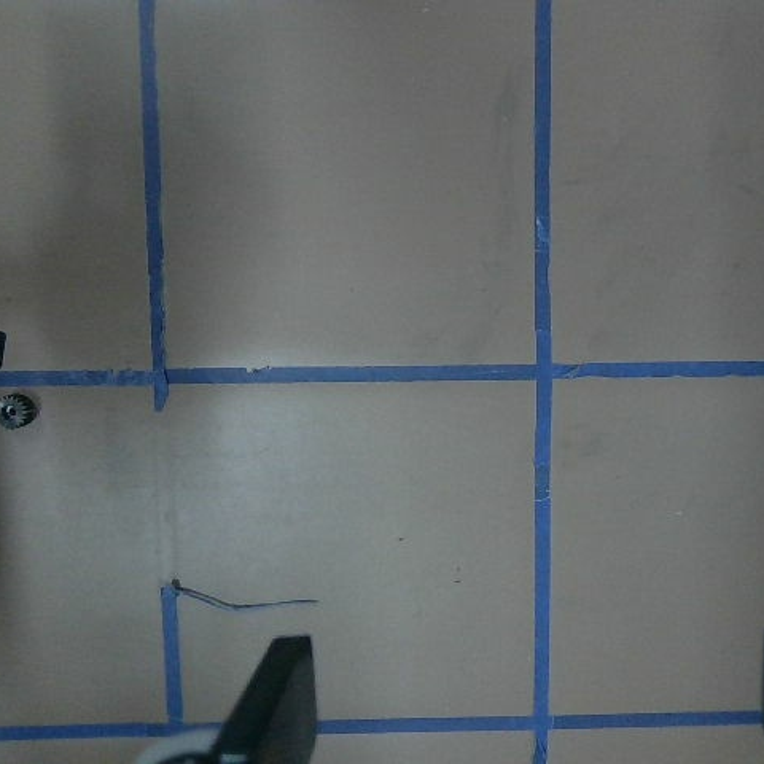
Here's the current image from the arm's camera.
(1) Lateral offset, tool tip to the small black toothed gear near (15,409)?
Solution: Left: 31.0 cm
